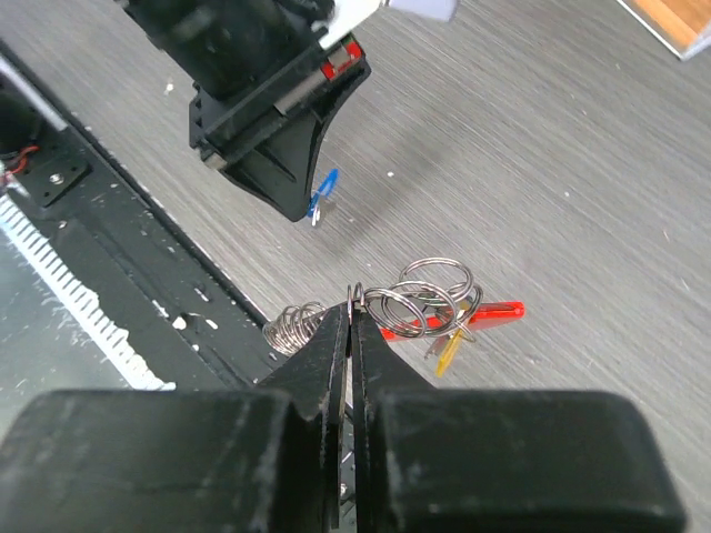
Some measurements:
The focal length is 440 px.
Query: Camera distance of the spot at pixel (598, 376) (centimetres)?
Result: 38.2 centimetres
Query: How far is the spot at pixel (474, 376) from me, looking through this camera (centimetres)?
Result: 39.3 centimetres
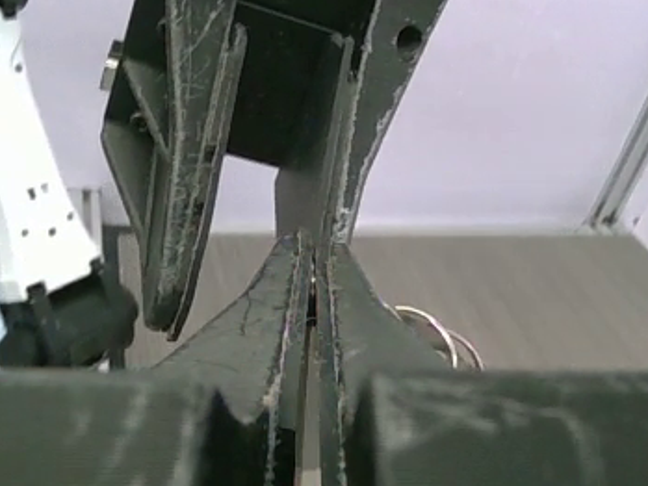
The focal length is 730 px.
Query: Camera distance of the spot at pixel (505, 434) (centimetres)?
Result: 3.4 centimetres
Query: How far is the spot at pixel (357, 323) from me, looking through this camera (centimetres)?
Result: 9.9 centimetres
